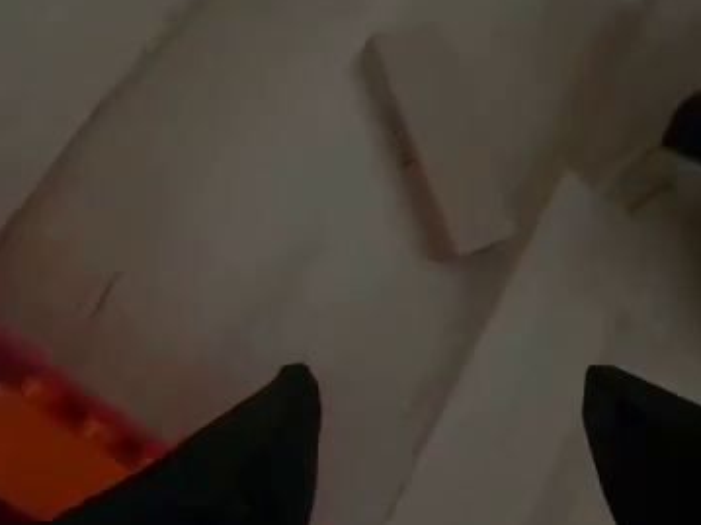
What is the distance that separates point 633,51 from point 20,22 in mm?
218

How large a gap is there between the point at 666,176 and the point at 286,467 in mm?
223

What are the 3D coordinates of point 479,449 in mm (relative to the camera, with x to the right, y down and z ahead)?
(44, 64, 210)

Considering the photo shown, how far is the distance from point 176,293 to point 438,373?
0.087m

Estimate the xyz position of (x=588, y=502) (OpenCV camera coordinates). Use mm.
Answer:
(86, 87, 219)

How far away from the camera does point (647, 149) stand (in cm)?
24.7

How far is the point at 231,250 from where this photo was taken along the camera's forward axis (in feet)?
0.639

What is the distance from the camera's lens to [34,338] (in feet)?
0.578

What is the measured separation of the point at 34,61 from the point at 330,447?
0.141 meters

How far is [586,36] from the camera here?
0.245 m

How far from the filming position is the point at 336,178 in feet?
0.680

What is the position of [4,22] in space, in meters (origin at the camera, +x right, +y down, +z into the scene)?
(-0.096, -0.067, 0.185)

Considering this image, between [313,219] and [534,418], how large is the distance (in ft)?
0.340

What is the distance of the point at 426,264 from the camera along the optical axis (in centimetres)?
21.3

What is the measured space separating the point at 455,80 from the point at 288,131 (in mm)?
62

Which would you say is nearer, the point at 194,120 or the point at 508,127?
the point at 194,120

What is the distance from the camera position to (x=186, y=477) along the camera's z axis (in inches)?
2.57

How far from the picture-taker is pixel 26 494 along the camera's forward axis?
0.140 m

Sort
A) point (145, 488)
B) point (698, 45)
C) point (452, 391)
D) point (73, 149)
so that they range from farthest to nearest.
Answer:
point (698, 45), point (452, 391), point (73, 149), point (145, 488)

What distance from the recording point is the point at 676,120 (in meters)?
0.208

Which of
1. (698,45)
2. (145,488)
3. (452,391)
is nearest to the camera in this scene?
(145,488)

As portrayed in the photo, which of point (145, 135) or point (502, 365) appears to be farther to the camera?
point (502, 365)

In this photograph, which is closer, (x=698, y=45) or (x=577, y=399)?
(x=577, y=399)
